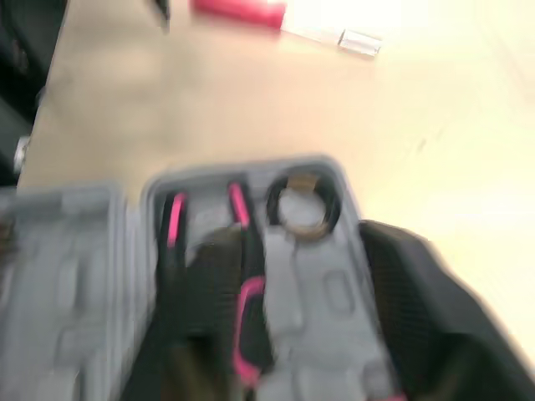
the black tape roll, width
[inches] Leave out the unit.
1.7
